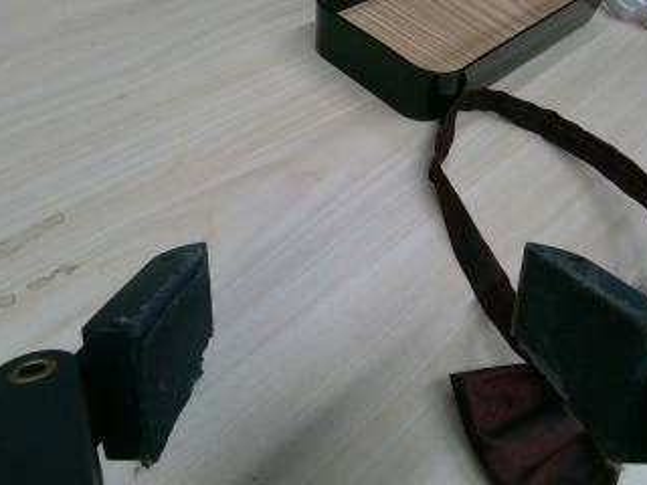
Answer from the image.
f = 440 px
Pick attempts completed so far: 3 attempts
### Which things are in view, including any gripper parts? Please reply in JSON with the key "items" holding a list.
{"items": ["two gripper fingers", "dark-rimmed tray", "dark red fabric item with a strap", "pale wooden table"]}

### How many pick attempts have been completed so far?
So far, 3 attempts have been completed.

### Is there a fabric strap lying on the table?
Yes, there is.

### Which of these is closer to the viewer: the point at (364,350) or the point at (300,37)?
The point at (364,350).

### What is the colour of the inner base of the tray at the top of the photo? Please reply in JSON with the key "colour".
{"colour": "light brown"}

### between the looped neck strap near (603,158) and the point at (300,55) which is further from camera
The point at (300,55).

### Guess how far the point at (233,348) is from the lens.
159mm.

